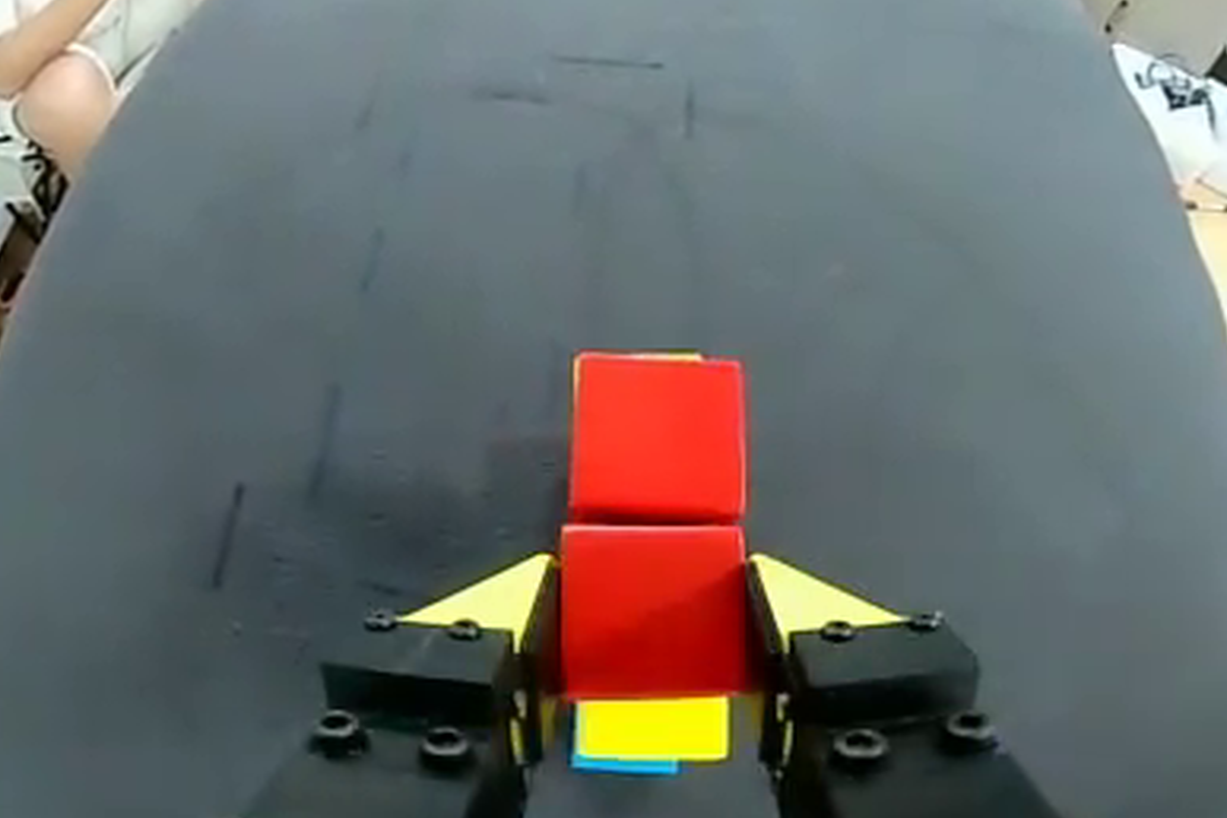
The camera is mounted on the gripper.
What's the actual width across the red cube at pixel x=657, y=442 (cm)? About 3.0 cm, judging by the image.
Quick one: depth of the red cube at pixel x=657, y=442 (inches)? 4.5 in, roughly.
